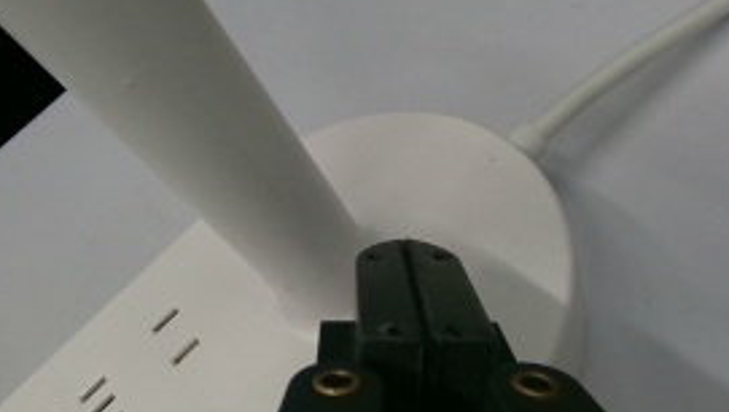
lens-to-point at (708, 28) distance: 6.8 in
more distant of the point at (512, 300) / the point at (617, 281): the point at (617, 281)
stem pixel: (178, 125)
